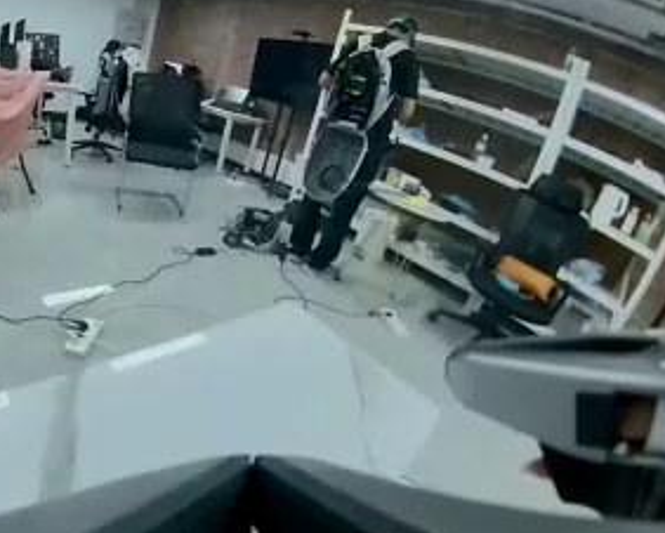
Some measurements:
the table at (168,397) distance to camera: 54 cm.
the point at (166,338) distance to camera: 126 cm.
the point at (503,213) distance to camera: 315 cm.
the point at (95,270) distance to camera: 145 cm.
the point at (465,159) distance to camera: 267 cm.
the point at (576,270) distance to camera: 237 cm.
